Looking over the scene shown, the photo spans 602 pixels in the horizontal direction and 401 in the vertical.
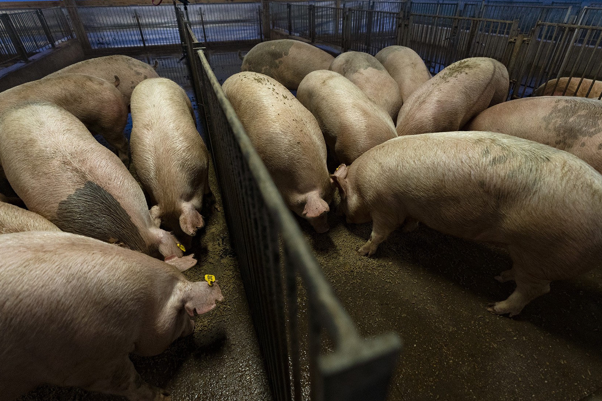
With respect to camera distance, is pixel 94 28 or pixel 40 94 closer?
pixel 40 94

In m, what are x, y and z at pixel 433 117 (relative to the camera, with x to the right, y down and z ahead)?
(1.56, -0.98, 3.46)

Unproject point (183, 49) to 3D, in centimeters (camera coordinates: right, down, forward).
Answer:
(-192, -248, 484)

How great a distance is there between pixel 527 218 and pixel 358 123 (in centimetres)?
186

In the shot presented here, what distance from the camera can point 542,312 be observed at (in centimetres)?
238

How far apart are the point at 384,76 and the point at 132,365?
4.60 metres

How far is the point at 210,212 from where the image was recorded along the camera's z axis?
139 inches

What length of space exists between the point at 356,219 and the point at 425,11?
870 centimetres

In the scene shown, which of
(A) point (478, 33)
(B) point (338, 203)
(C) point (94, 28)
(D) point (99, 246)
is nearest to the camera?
(D) point (99, 246)

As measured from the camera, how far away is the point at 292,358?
84 cm

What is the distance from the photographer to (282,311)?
1027 mm

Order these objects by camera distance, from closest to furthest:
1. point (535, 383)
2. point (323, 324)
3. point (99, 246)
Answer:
point (323, 324) < point (99, 246) < point (535, 383)

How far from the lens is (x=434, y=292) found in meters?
2.56

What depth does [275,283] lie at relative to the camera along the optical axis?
92 centimetres

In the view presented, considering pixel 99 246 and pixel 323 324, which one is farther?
pixel 99 246

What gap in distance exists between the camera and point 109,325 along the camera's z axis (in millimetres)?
1504

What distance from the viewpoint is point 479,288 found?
2587 mm

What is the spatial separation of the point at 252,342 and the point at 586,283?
2.89 m

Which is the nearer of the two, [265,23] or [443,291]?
[443,291]

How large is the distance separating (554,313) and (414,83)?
141 inches

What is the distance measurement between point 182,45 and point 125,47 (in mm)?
5370

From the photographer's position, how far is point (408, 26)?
563cm

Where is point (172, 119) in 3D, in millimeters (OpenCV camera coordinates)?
(-1332, -842, 3074)
